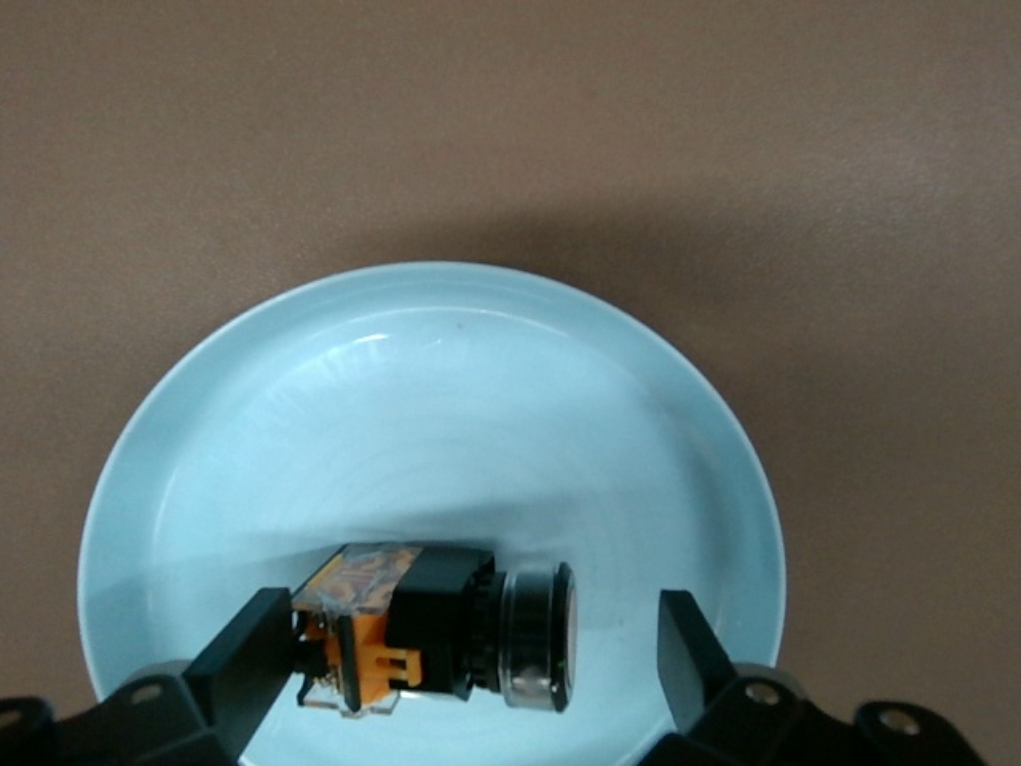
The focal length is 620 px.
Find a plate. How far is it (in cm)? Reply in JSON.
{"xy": [463, 402], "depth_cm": 16.6}
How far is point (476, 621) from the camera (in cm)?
14.7
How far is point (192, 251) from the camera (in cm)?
16.1
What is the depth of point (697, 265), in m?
0.169
